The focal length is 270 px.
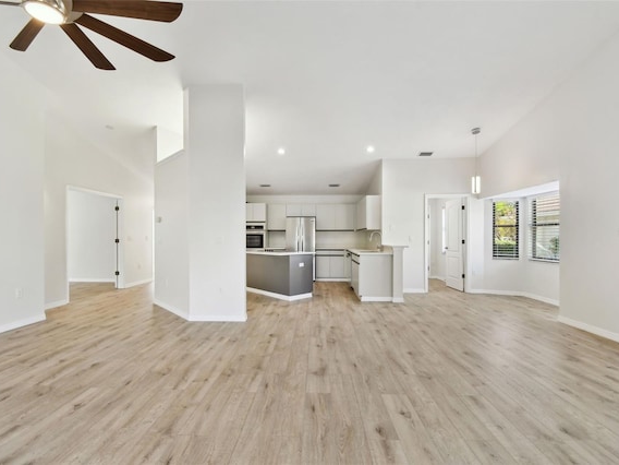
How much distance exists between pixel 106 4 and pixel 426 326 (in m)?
4.54

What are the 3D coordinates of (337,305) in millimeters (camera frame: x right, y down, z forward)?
(510, 1336, 5041)

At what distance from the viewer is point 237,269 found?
13.0ft

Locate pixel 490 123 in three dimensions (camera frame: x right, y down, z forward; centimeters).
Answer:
(327, -196, 494)

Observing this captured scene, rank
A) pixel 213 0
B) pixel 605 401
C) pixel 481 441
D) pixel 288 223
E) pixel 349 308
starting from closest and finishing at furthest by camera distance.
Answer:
pixel 481 441 < pixel 605 401 < pixel 213 0 < pixel 349 308 < pixel 288 223

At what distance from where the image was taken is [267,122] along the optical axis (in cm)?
490

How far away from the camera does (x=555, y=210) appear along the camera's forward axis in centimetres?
529

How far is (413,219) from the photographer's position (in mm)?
6206

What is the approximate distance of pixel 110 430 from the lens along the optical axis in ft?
5.59

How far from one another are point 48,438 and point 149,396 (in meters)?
0.56

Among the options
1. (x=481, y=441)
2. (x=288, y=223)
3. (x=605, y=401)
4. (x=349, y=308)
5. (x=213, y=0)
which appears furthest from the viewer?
(x=288, y=223)

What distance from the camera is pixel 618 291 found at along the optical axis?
3.29 m

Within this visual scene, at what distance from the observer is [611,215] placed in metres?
3.37

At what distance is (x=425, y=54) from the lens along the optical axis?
3377 millimetres

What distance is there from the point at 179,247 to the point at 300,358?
271 centimetres

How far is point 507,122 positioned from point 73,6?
237 inches

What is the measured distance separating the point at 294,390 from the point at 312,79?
12.4 feet

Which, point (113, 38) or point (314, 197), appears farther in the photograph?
point (314, 197)

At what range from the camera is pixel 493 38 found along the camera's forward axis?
3189mm

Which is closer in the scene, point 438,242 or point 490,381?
point 490,381

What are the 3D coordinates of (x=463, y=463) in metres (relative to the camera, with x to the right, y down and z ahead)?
(0.82, 1.23, 1.46)

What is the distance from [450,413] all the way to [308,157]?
528 centimetres

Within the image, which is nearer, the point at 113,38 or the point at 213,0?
the point at 113,38
